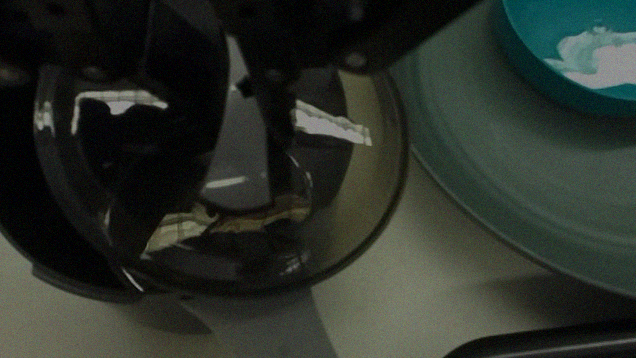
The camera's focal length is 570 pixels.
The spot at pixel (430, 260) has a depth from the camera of 24.6 centimeters.
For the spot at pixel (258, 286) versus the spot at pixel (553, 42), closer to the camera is the spot at pixel (258, 286).
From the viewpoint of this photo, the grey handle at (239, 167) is 16.2 centimeters away.
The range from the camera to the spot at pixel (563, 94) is 26.5 centimeters.
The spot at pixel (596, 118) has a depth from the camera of 27.4 centimeters.
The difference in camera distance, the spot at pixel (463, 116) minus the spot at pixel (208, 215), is 11.0 centimeters.
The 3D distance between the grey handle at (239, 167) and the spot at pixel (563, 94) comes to 17.6 centimeters.
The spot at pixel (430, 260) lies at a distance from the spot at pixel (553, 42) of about 13.3 centimeters.
